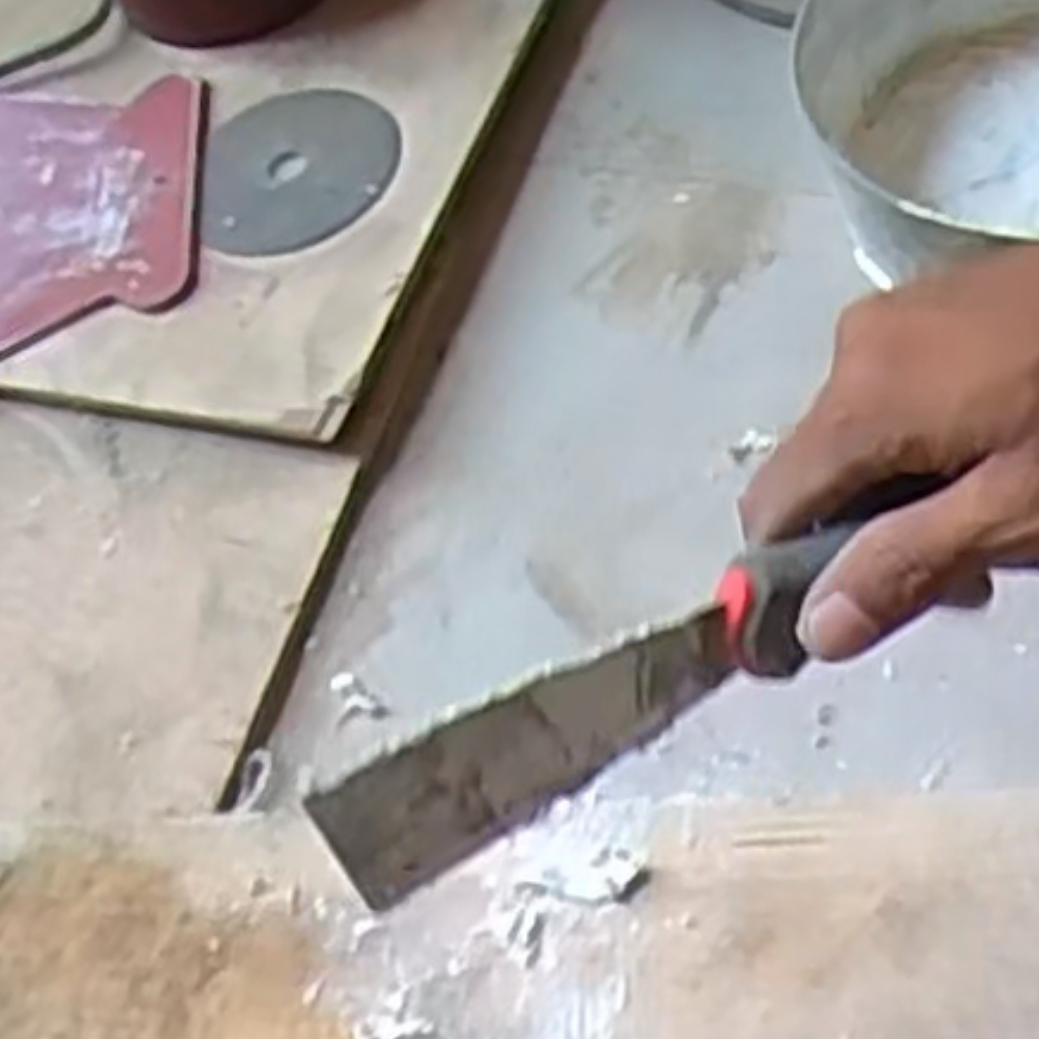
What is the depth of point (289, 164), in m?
0.644
